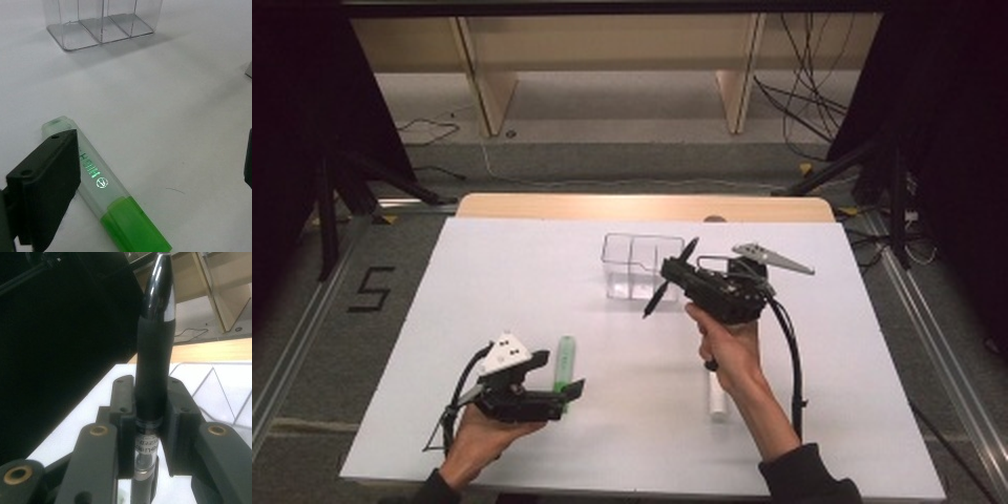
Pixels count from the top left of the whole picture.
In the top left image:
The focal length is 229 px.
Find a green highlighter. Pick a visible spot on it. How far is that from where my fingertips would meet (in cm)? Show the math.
Where the fingertips would meet: pixel (164, 141), depth ≈ 11.4 cm
Green highlighter: pixel (103, 191), depth ≈ 14.4 cm
Forward = object depth − fingertip depth = 14.4 − 11.4 = 3.0 cm
Right of the fingertips ≈ -3.6 cm
Down from the fingertips ≈ 3.4 cm
Straight-line distance = √(forward² + right² + down²) = √(3.0² + (-3.6)² + 3.4²) = 5.8 cm
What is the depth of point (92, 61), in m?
0.244
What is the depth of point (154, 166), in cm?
17.6
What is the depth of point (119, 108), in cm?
20.7
